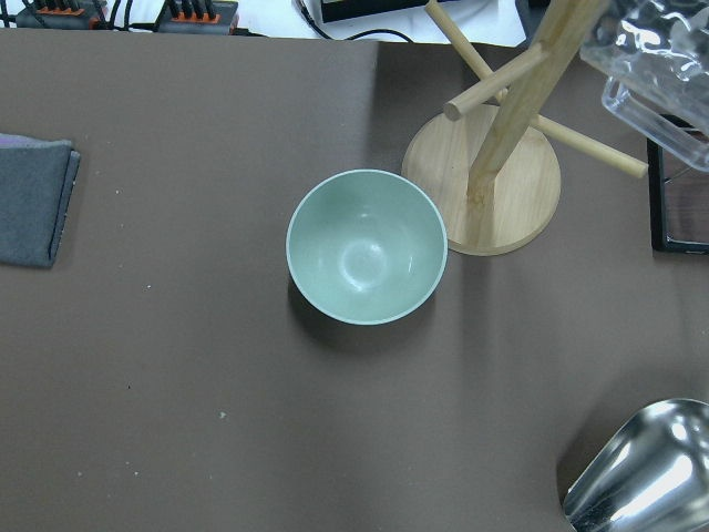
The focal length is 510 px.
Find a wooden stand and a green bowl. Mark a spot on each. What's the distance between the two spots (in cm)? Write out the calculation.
Wooden stand: pixel (487, 188), depth ≈ 47.9 cm
Green bowl: pixel (368, 245), depth ≈ 46.9 cm
Difference across the image ≈ 12.4 cm
Depth difference = 47.9 - 46.9 = 1.0 cm
Total distance = √(difference across the image² + depth difference²) = √(12.4² + 1.0²) = 12.4 cm
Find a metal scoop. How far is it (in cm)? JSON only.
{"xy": [641, 471], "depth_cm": 41.4}
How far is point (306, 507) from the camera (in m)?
0.433
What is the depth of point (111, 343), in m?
0.468
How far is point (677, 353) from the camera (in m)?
0.453
